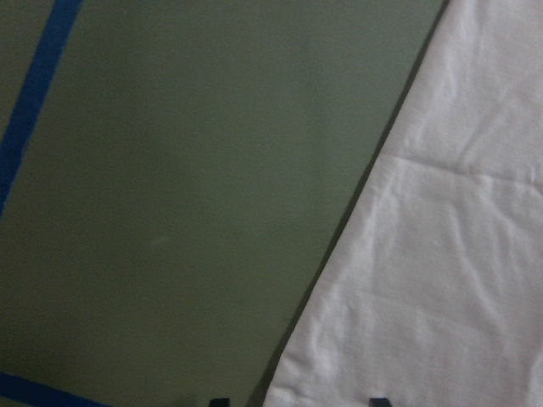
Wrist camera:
<question>Less than 7 cm between the lens and the spot at pixel (486,181)? Answer yes or no.</question>
<answer>no</answer>
<question>Less than 9 cm between the lens and the spot at pixel (90,261)? Answer yes or no.</question>
<answer>no</answer>
<question>Would the spot at pixel (397,61) be more than 8 cm from the camera in this shot? Answer yes or no.</question>
<answer>yes</answer>
<question>Estimate the camera's range to the spot at pixel (422,343). Round it.</question>
<answer>17 cm</answer>
<question>depth from camera for the spot at pixel (240,135)
Round it.</question>
<answer>17 cm</answer>
<question>Please report the distance between the lens and the spot at pixel (107,197). Round it.</question>
<answer>16 cm</answer>
<question>How far is the spot at pixel (303,160) from me, looking through this camera? Round it.</question>
<answer>17 cm</answer>
